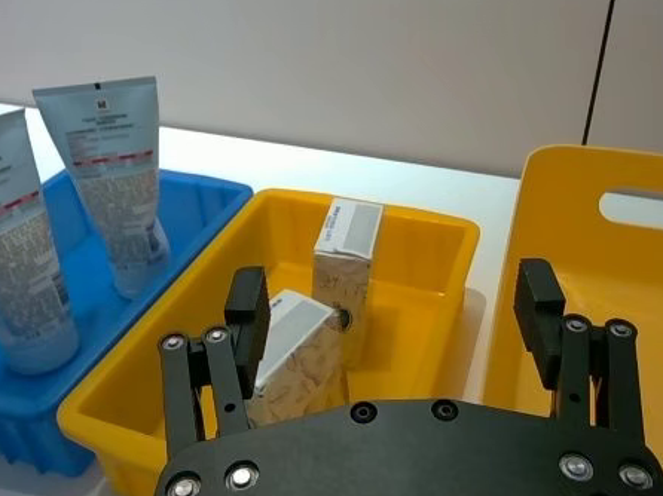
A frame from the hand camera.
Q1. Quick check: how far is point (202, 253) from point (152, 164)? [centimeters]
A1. That's roughly 7.1 centimeters.

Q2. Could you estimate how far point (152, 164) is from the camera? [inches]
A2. Estimated at 16.2 inches.

